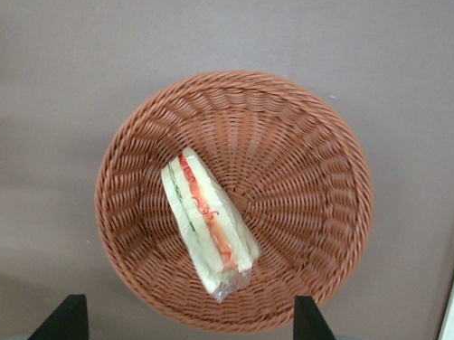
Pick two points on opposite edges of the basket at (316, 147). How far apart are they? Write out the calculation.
Physical size ≈ 29.2 cm
Edges: (116, 269), (351, 132)
Apparent size = √((351 - 116)² + (269 - 132)²) = 272 px
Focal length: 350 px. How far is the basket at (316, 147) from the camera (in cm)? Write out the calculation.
Depth = focal length · physical size / apparent size = 350 · 29.2 / 272 = 37.6 cm
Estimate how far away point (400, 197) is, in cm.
41.8
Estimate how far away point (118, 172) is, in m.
0.374
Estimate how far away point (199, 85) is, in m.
0.338
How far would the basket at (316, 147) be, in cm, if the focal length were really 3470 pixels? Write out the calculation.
Depth = focal length · physical size / apparent size = 3470 · 29.2 / 272 = 372.5 cm
